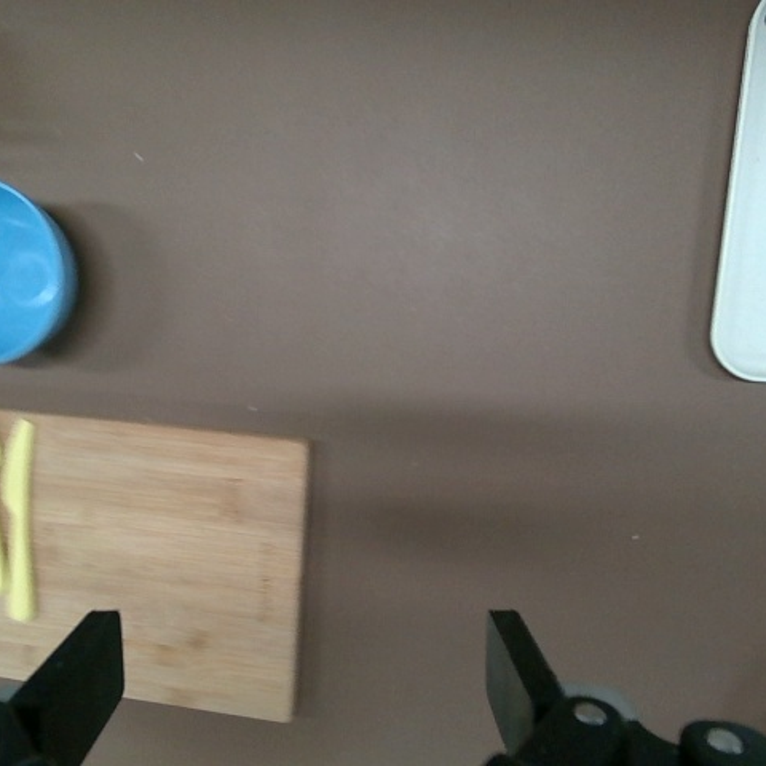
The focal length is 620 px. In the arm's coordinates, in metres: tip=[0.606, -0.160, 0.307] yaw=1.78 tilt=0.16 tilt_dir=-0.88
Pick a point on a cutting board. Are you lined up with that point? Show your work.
Cutting board: at (171, 527)
Going straight down, the gripper lands at: (391, 403)
Gap right in the picture ≈ -0.177 m
Gap up in the picture ≈ -0.100 m
Picture right, in the arm's axes = (cos(yaw), sin(yaw)) = (cos(1.78), sin(1.78)) = (-0.208, 0.978)
Picture up, in the arm's axes = (-sin(yaw), cos(yaw)) = (-0.978, -0.208)
Move = gap right * picture right + gap up * picture up = -0.177 * (-0.208, 0.978) + (-0.100) * (-0.978, -0.208) = (0.135, -0.152) m
New position = tip + move = (0.606, -0.160) + (0.135, -0.152) = (0.741, -0.312) m
Length of the move = sqrt(0.135^2 + (-0.152)^2) = 0.203 m
Lined up (within 0.02 m)? 0.203 >= 0.02, so no
